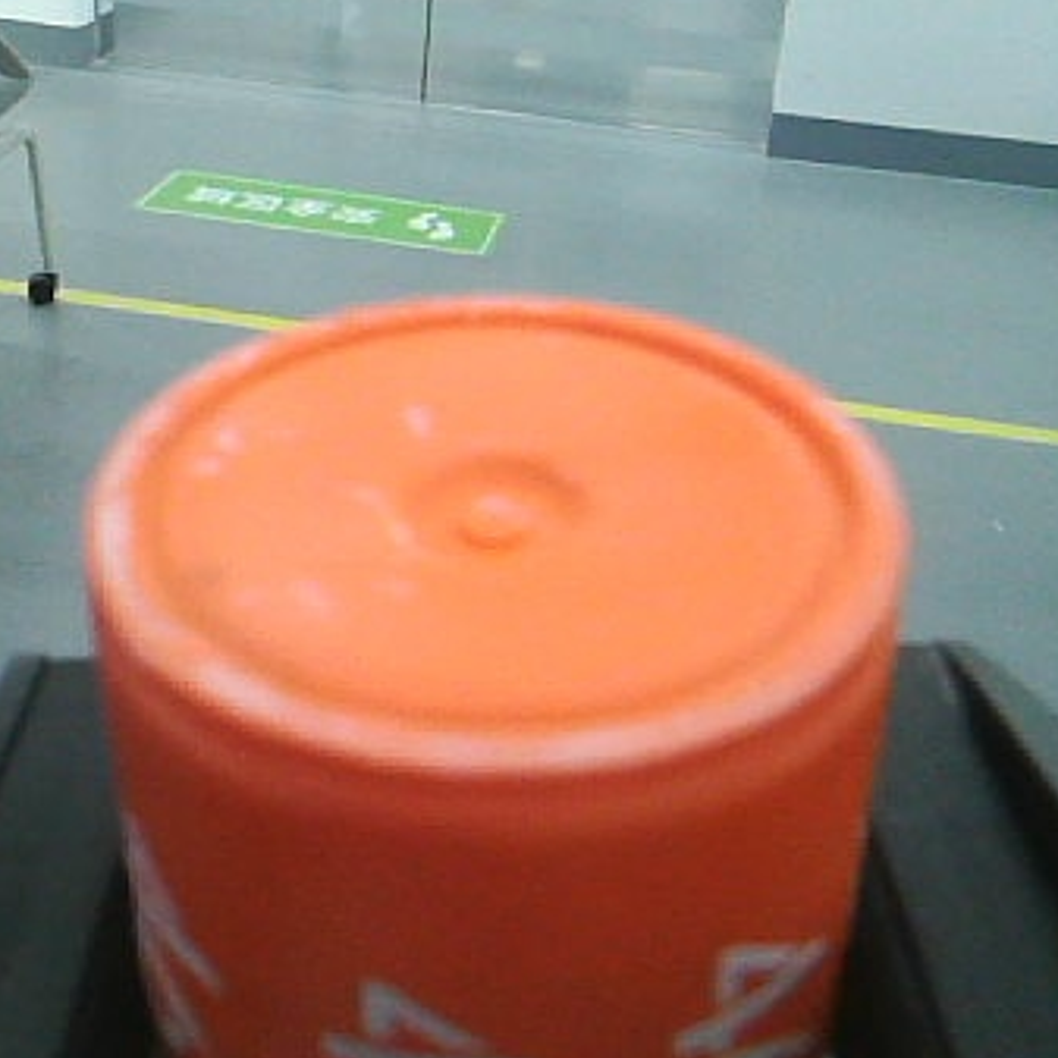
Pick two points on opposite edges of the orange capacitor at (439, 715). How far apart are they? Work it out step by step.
Physical span ~ 3.8 cm
Edge pixels: (108, 715), (886, 715)
Span in the image = 886 - 108 = 778 px
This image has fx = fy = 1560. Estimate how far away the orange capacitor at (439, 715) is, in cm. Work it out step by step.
Distance = focal length * physical span / span in the image = 1560 * 3.8 / 778 = 7.6 cm
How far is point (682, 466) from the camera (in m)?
0.085
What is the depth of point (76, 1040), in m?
0.075
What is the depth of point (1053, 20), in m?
3.673
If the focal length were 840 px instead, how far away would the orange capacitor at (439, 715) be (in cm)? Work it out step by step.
Distance = focal length * physical span / span in the image = 840 * 3.8 / 778 = 4.1 cm
